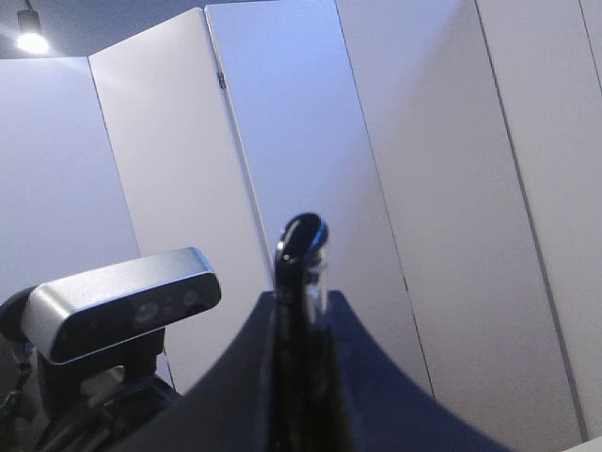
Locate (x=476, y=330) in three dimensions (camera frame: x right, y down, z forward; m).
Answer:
(0.565, 0.395, 1.514)

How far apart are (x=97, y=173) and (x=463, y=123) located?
4.051 feet

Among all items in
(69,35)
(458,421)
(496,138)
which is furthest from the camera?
(69,35)

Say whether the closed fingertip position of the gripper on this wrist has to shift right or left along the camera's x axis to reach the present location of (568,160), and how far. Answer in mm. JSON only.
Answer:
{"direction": "right", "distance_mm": 733}

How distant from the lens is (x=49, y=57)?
62.19 inches

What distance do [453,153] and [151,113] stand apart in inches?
39.45

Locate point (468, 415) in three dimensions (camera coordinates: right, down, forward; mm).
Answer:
(547, 682, 1536)

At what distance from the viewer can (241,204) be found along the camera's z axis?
144.6cm

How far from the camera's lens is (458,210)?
59.43 inches

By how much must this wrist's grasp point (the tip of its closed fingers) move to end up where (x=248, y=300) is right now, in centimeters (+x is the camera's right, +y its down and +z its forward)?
(-17.0, 26.4, 133.2)

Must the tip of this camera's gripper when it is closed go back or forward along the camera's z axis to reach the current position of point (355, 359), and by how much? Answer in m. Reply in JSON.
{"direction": "back", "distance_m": 0.037}

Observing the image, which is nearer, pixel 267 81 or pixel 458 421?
pixel 458 421

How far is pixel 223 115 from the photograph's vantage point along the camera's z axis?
56.84 inches

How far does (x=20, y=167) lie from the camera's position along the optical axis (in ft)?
4.989

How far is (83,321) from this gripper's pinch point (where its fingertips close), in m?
0.114

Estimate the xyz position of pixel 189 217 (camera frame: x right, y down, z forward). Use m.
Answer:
(-0.372, 0.027, 1.516)

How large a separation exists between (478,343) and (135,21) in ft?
9.435

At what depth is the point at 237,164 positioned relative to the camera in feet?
4.717

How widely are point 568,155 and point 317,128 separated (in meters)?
0.731

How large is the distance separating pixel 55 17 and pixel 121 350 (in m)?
3.453

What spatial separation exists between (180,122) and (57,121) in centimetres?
43.2

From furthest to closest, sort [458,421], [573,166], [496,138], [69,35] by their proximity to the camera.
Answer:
[69,35], [496,138], [573,166], [458,421]

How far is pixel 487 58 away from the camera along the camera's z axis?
145.4 cm

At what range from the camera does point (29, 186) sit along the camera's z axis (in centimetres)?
152.5

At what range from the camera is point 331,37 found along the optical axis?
1.548 m

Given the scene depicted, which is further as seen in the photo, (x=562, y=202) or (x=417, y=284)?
(x=417, y=284)

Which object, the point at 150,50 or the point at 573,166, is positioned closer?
the point at 573,166
